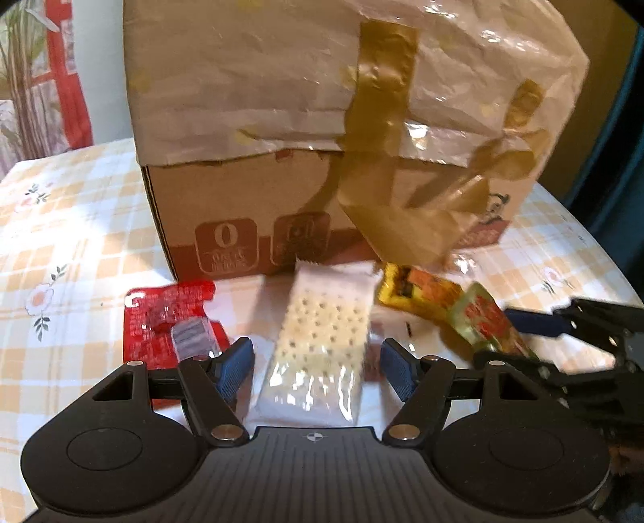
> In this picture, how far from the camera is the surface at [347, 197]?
~6.0 inches
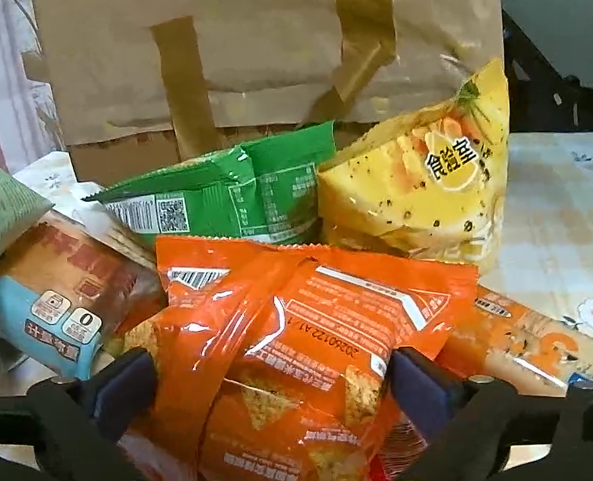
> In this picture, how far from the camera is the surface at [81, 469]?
~2.3 inches
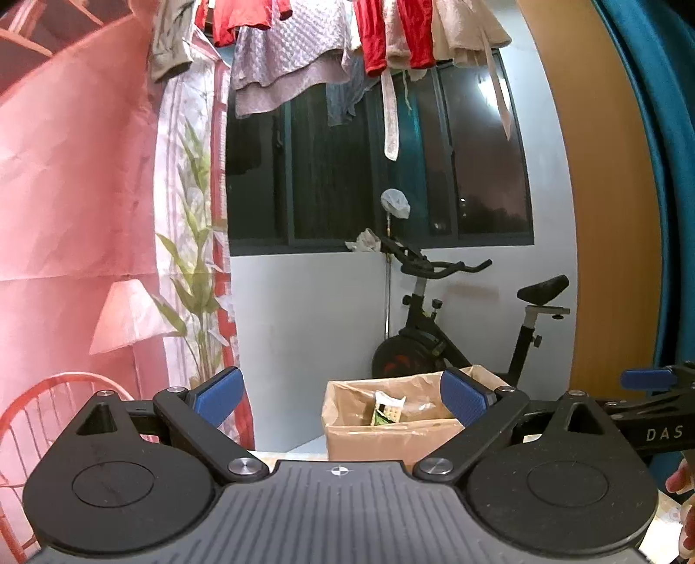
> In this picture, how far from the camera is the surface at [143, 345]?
~21.4 inches
